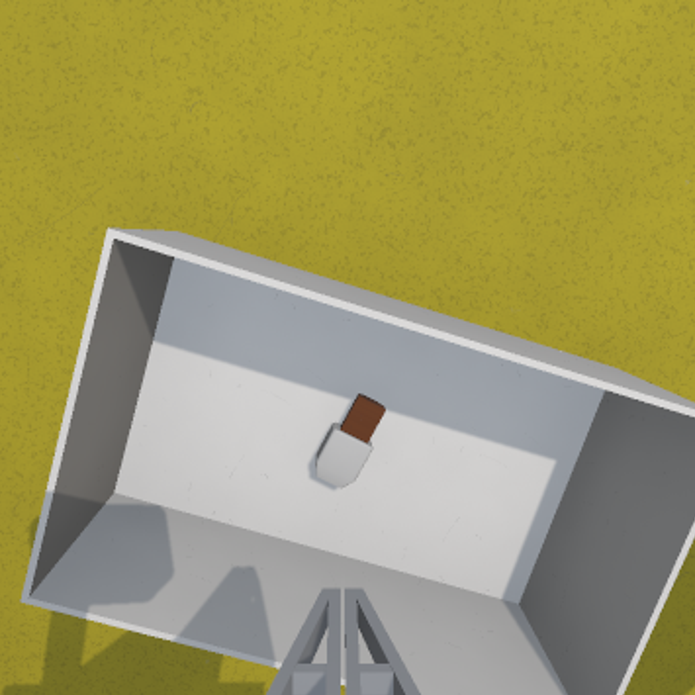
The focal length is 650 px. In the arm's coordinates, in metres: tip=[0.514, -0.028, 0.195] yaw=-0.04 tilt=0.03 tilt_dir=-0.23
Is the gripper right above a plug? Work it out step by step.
Plug: at (349, 443)
Going straight down, the gripper lands at: (332, 419)
Offset right in the picture ≈ 0.006 m
Offset up in the picture ≈ -0.007 m
Picture right, in the arm's axes = (cos(yaw), sin(yaw)) = (cos(-0.04), sin(-0.04)) = (0.999, -0.040)
Picture up, in the arm's axes = (-sin(yaw), cos(yaw)) = (0.040, 0.999)
Move = offset right * picture right + offset up * picture up = 0.006 * (0.999, -0.040) + (-0.007) * (0.040, 0.999) = (0.006, -0.007) m
Goal = tip + move = (0.514, -0.028) + (0.006, -0.007) = (0.520, -0.035) m
Distance to move = sqrt(0.006^2 + (-0.007)^2) = 0.009 m
Lined up (within 0.02 m)? 0.009 < 0.02, so yes
